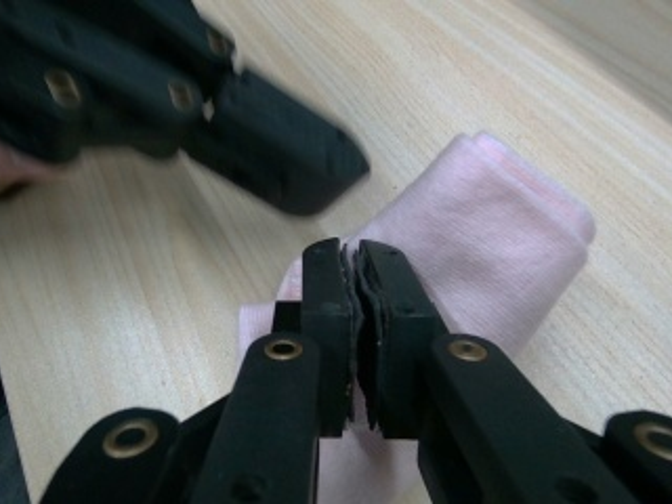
Okay, the pink cloth at (484,246) versus the surface at (292,227): which one's closer to the camera?
pink cloth at (484,246)

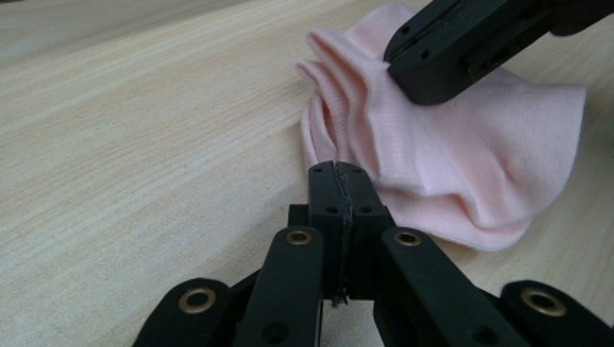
Okay, the small pink sock at (451,165) versus the surface at (236,71): which one's closer to the camera?
small pink sock at (451,165)

